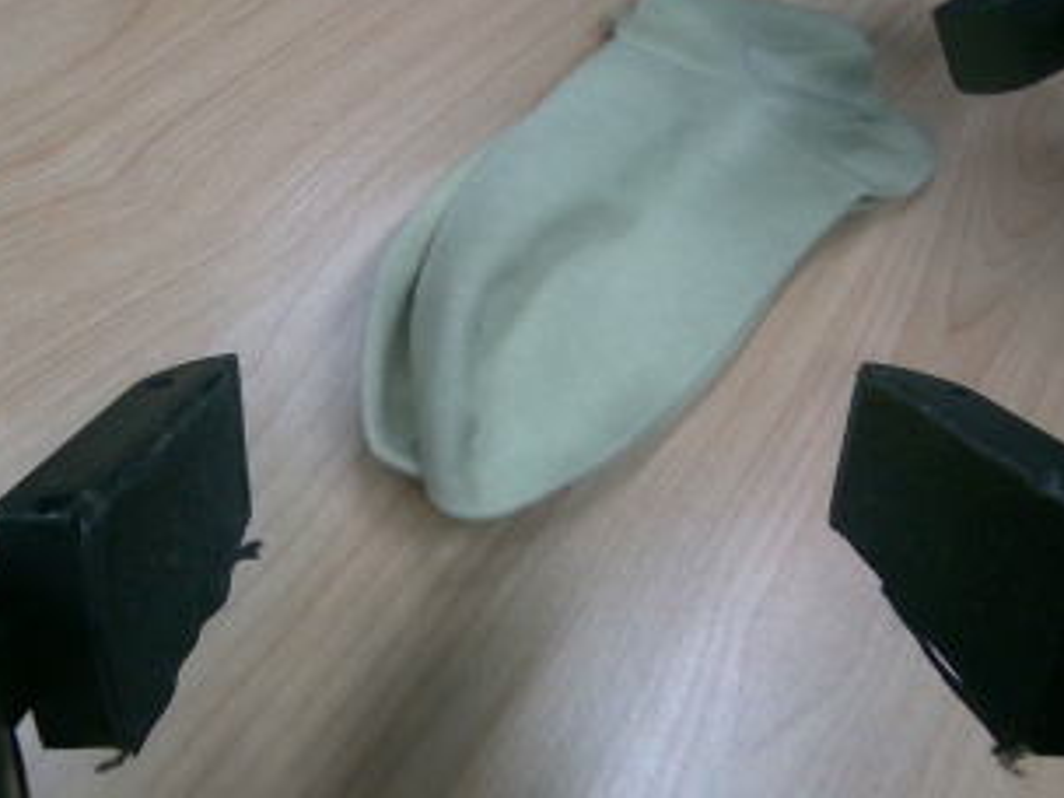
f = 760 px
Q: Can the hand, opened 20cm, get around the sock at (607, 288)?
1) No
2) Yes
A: 2
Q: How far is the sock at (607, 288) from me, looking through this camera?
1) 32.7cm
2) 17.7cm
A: 2
